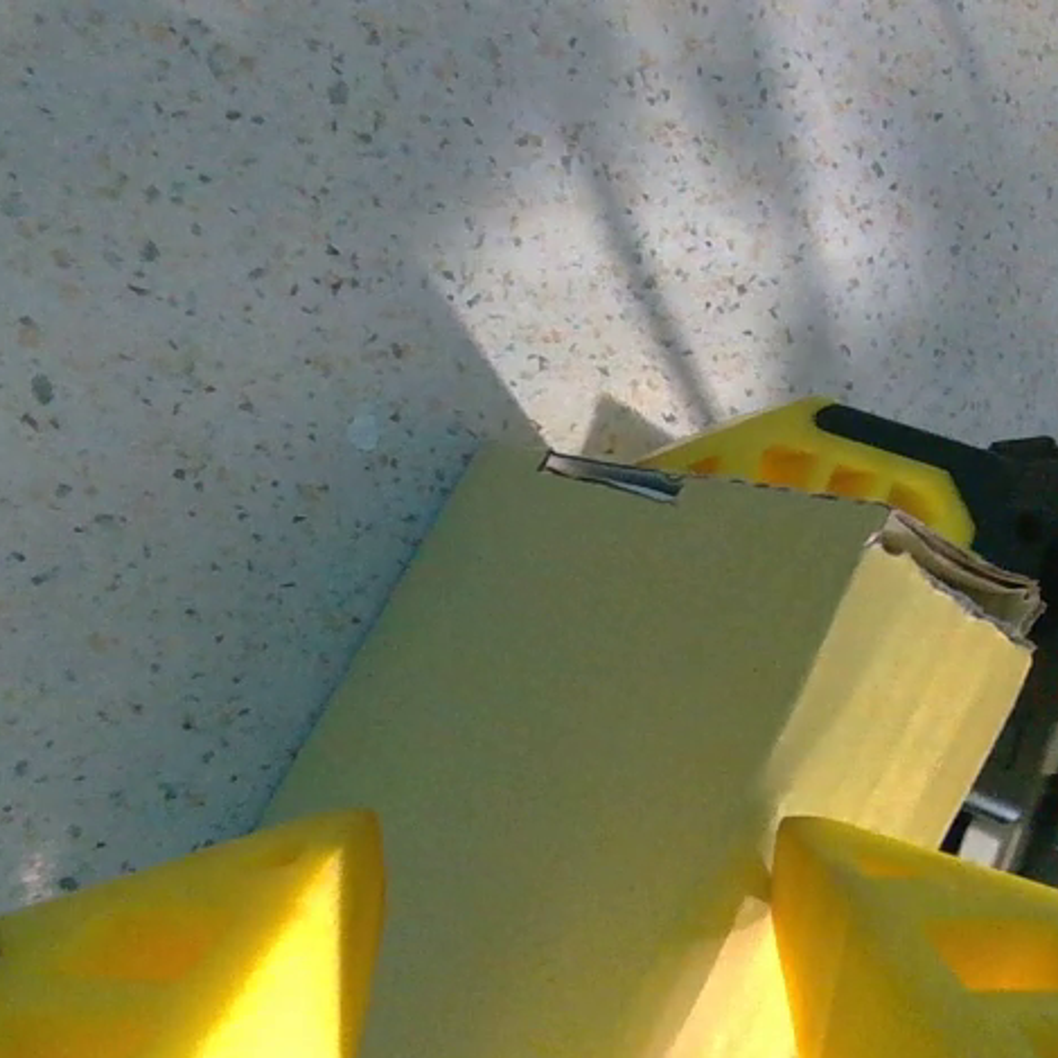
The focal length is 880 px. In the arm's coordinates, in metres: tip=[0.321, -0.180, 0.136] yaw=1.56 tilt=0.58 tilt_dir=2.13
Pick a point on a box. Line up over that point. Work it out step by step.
Box: pixel (621, 666)
Going straight down, the gripper lands at: (316, 608)
Gap right in the image ~ 0.021 m
Gap up in the image ~ 0.011 m (measured in the arm's xy plane; from this camera angle, the point appears below the landing spot)
Image right, in the arm's axes = (cos(yaw), sin(yaw)) = (cos(1.56), sin(1.56)) = (0.011, 1.000)
Image up, in the arm's axes = (-sin(yaw), cos(yaw)) = (-1.000, 0.011)
Move = gap right * image right + gap up * image up = 0.021 * (0.011, 1.000) + 0.011 * (-1.000, 0.011) = (-0.011, 0.021) m
Goal = tip + move = (0.321, -0.180) + (-0.011, 0.021) = (0.310, -0.159) m
Distance to move = sqrt((-0.011)**2 + 0.021**2) = 0.024 m
Lined up before the move (within 0.02 m)? 0.024 >= 0.02, so no
